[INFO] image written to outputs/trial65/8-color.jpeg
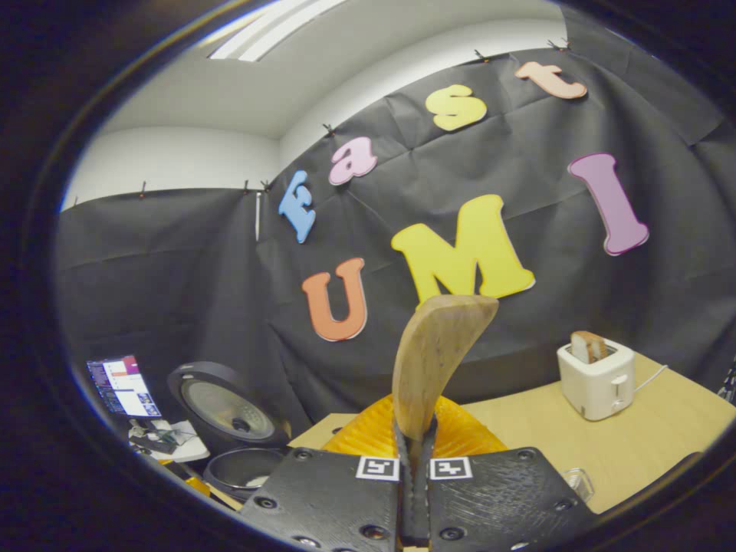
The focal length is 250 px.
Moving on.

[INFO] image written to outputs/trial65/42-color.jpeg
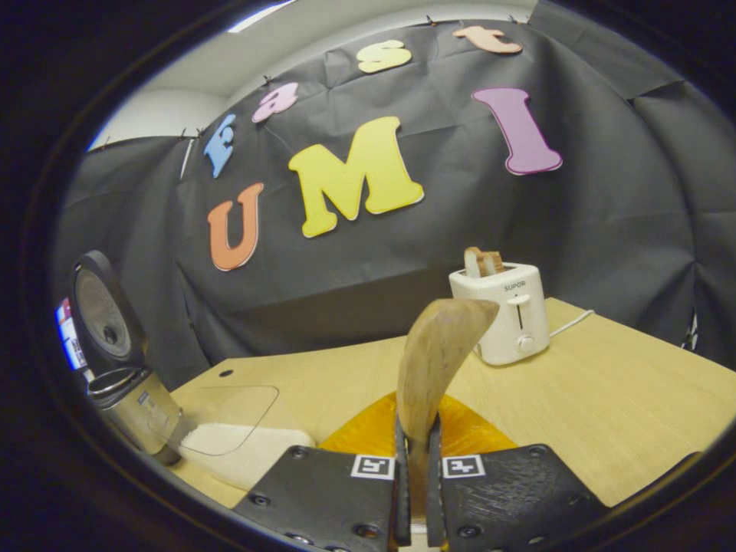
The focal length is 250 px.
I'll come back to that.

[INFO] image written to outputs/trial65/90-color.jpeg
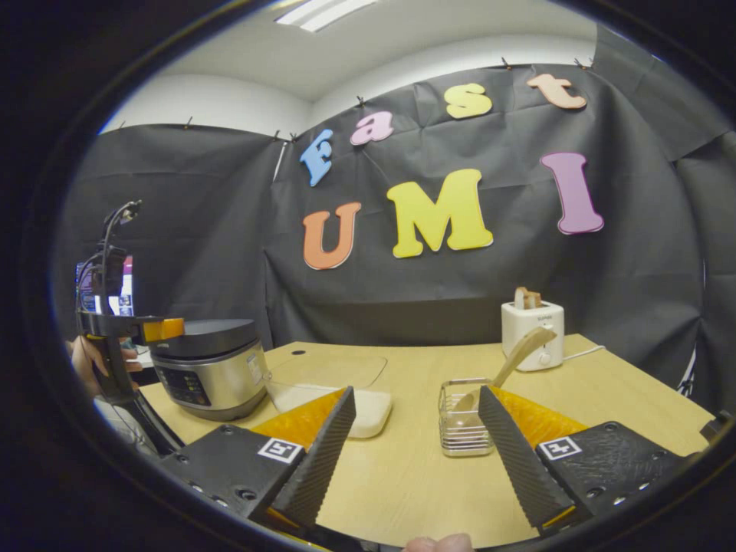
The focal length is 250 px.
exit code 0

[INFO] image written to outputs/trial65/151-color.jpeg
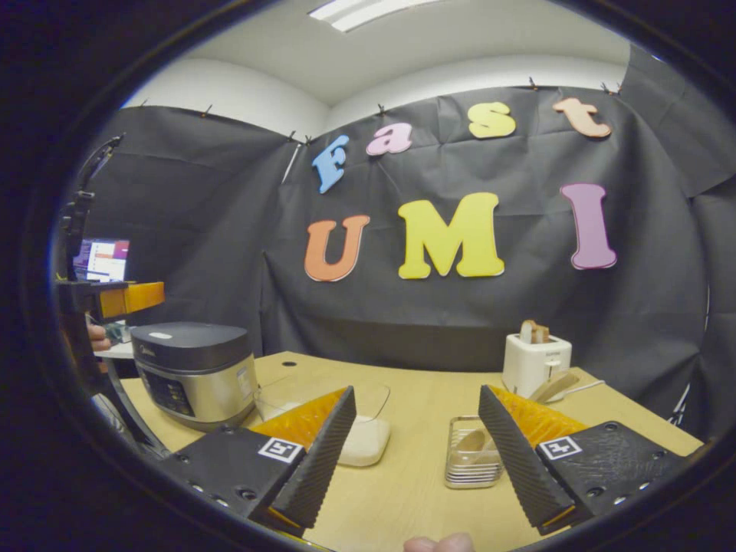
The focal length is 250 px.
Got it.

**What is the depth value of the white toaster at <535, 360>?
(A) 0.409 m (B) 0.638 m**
(A) 0.409 m

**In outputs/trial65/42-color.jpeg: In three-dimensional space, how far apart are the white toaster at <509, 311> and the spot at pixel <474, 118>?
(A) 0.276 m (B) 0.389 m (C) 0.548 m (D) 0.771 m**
(C) 0.548 m

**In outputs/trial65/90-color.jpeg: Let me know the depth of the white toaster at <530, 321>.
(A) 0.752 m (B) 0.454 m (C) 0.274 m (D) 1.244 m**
(B) 0.454 m

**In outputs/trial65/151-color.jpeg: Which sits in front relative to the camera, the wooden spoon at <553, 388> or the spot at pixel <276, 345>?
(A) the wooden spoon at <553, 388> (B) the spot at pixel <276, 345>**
(A) the wooden spoon at <553, 388>

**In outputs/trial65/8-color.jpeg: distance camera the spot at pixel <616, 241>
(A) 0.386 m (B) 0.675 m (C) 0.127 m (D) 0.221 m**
(A) 0.386 m

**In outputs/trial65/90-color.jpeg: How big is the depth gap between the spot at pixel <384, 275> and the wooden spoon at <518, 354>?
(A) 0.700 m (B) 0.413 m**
(A) 0.700 m

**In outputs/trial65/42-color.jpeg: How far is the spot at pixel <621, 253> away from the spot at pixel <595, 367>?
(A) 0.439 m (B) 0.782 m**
(A) 0.439 m

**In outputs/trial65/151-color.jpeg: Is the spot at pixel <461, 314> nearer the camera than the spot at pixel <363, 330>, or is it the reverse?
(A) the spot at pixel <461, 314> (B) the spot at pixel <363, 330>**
(A) the spot at pixel <461, 314>

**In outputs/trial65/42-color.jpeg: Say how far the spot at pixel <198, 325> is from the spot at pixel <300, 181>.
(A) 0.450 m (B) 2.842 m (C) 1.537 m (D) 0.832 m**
(D) 0.832 m

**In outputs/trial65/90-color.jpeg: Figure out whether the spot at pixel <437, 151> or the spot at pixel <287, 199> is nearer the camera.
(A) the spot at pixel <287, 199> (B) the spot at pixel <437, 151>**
(B) the spot at pixel <437, 151>

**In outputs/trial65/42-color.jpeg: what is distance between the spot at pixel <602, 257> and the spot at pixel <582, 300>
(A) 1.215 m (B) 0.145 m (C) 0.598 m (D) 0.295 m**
(B) 0.145 m

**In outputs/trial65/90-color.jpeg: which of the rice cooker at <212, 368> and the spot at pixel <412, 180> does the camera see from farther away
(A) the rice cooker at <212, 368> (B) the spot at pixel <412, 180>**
(B) the spot at pixel <412, 180>

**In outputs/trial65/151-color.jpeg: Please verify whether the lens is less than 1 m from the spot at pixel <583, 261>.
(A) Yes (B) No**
(A) Yes

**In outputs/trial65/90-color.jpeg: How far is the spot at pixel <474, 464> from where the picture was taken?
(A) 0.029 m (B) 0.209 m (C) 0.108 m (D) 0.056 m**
(B) 0.209 m

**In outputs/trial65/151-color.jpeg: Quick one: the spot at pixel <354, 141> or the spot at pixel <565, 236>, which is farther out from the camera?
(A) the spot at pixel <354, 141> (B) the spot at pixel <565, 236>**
(A) the spot at pixel <354, 141>

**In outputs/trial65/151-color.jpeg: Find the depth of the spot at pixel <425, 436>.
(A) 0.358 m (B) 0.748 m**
(A) 0.358 m

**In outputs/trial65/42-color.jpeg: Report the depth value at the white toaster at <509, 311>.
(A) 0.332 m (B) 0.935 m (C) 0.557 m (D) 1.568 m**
(A) 0.332 m

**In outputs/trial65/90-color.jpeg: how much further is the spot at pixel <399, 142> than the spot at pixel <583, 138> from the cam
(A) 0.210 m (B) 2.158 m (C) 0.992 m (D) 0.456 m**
(D) 0.456 m

